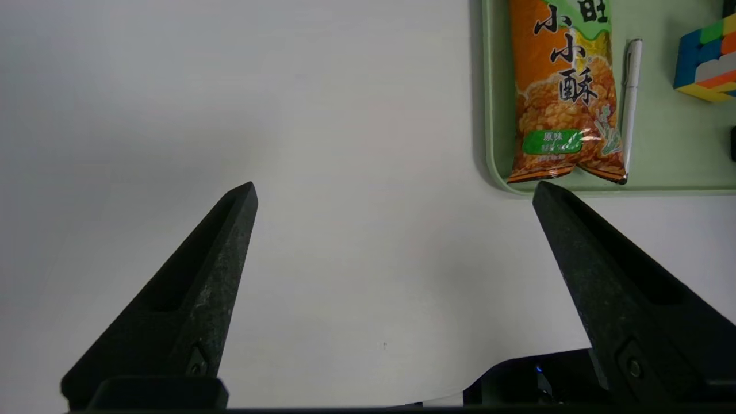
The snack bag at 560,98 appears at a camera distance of 281 mm.
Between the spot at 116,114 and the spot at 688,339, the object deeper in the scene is the spot at 116,114.
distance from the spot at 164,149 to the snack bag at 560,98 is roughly 295 mm
